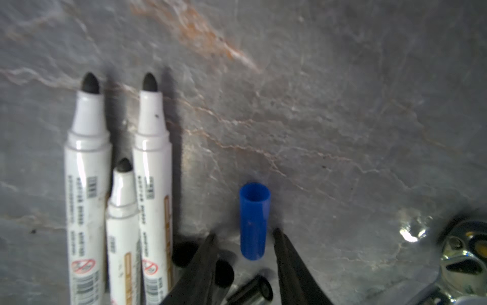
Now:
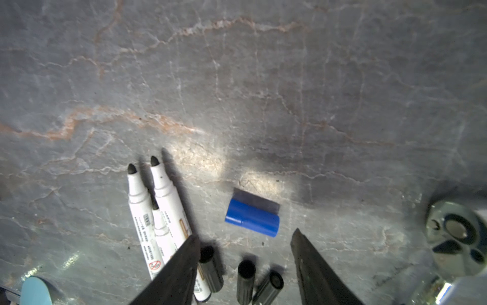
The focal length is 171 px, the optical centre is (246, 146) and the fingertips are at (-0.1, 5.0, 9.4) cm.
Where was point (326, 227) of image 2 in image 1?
[349, 233]
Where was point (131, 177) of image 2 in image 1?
[86, 100]
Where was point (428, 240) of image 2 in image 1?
[443, 257]
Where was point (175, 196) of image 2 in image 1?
[167, 158]
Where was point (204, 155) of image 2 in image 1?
[238, 104]
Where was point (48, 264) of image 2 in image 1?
out of view
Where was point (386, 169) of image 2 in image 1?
[437, 178]
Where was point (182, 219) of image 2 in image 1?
[168, 196]
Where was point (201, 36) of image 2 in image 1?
out of view
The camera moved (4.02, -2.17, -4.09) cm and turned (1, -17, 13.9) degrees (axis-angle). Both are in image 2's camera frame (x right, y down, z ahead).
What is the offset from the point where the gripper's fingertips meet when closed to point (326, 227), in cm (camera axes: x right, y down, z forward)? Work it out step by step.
Match in image 1: (349, 233)
Lens distortion: small
With the camera's turn undone = (349, 233) rotated by (-1, 17, -13.9) degrees = (465, 221)
Shift in x = 465 - 326 = 139 px
Pixels from centre = 465 - 246 = 219 px
Depth = (focal length × move right - pixels from centre × move ahead) / shift = (171 × 4.02 - 219 × (-4.09)) / 139 = (687.42 - (-895.71)) / 139 = 1583.13 / 139 = 11.4 cm
Right of the camera ≈ 5.3 cm
Down from the camera ≈ 5.1 cm
Offset = (right, down, depth) - fingertips = (5.3, 5.1, 11.4) - (-0.1, 5.0, 9.4) = (5.4, 0.1, 2.0) cm
Between the fingers? no
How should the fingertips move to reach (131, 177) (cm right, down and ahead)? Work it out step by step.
Match in image 1: (86, 100)
Lens distortion: small, but non-square pixels can throw off triangulation
Depth by eye ≈ 11.3 cm
Right of the camera = (x - centre x) × depth / focal length = (131 - 246) × 11.3 / 171 = -7.6 cm
Down from the camera = (y - centre y) × depth / focal length = (177 - 146) × 11.3 / 171 = 2.0 cm
Offset = (right, down, depth) - fingertips = (-7.6, 2.0, 11.3) - (-0.1, 5.0, 9.4) = (-7.5, -3.0, 1.9) cm
Between the fingers? no
